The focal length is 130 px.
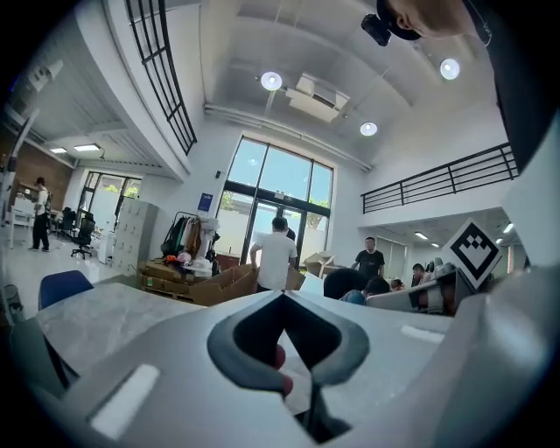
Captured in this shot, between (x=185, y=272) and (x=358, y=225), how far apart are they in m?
5.06

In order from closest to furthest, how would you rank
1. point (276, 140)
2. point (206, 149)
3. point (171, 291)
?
point (171, 291), point (206, 149), point (276, 140)

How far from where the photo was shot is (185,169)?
268.1 centimetres

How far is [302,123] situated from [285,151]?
1.13 meters

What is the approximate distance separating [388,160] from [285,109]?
150.84 inches

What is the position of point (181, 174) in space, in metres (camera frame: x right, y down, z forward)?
(-2.403, -1.266, 2.615)

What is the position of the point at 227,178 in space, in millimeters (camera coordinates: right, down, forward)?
(-1512, -1341, 3405)

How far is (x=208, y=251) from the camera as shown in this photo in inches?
107.22

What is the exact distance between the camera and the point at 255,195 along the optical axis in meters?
3.63

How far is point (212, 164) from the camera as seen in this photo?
311.6 cm

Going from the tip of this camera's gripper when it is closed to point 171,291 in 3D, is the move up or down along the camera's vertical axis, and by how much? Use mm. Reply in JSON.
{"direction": "down", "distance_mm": 947}

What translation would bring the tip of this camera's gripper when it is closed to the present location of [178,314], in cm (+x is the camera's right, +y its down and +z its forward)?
(-56.0, 41.6, 41.0)

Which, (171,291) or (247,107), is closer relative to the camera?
(171,291)

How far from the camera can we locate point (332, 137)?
159.11 inches

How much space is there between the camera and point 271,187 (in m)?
3.83

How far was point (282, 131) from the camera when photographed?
3485mm

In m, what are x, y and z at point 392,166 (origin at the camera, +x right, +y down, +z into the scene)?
(3.625, -1.975, 3.341)

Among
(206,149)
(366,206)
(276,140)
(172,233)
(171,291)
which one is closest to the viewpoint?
(171,291)

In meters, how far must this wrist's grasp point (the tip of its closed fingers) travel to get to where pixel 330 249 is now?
4.17

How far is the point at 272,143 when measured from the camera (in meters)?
3.84

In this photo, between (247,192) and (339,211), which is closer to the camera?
(247,192)

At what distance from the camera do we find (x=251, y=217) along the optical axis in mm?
3578

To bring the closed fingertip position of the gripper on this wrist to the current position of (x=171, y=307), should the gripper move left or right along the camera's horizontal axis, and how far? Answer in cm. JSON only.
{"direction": "left", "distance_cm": 63.1}

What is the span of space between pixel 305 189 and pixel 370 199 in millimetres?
2424

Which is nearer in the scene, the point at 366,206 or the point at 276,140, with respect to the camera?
the point at 276,140

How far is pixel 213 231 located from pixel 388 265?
687.0 centimetres

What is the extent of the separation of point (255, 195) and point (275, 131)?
7.423 feet
